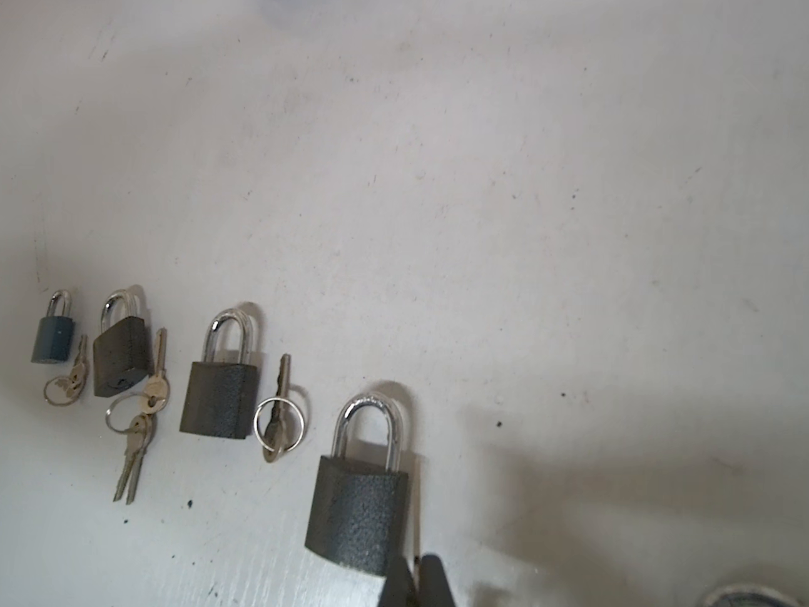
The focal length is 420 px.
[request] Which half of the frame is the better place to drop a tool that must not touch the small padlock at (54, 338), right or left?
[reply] right
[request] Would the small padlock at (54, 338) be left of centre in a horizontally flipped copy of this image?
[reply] no
